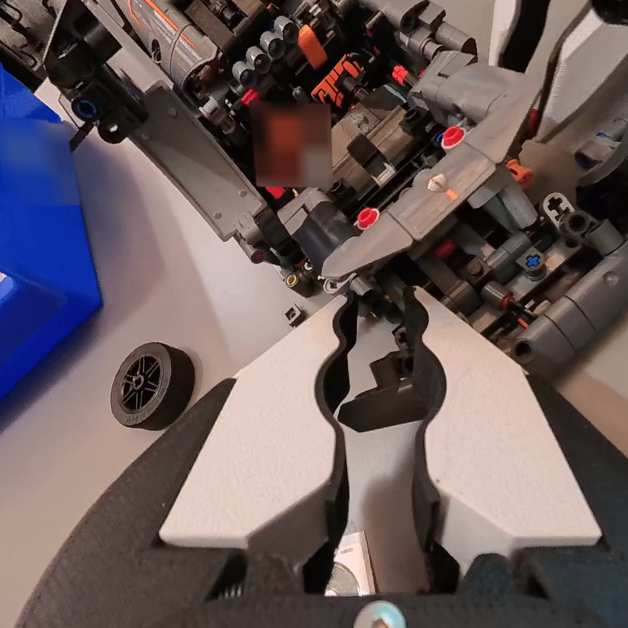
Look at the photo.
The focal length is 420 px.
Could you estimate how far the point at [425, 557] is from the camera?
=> 12.6 centimeters.
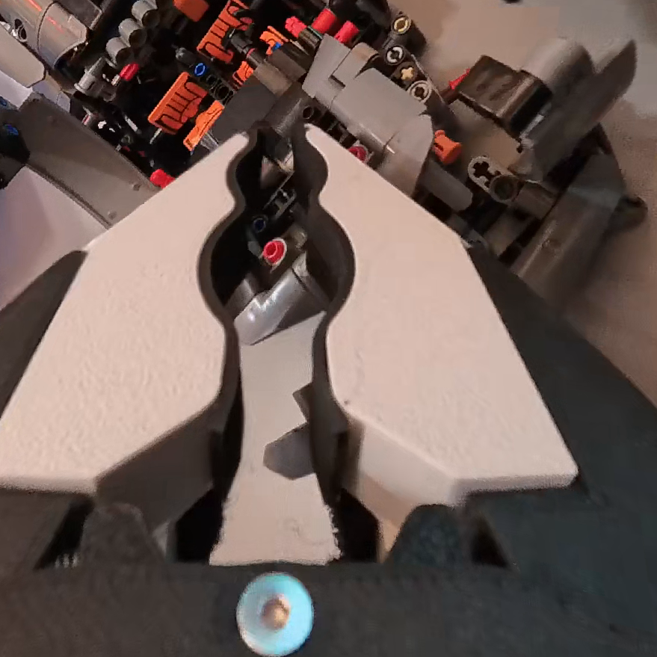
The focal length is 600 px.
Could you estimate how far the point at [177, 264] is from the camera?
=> 9.0 centimeters.
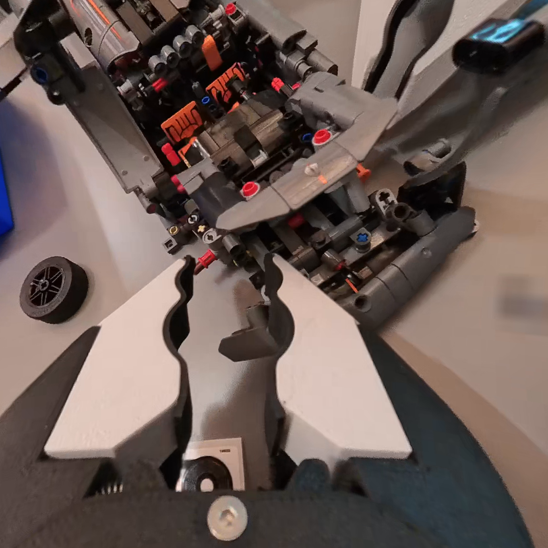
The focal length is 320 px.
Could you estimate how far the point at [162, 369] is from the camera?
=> 7.5 centimeters.
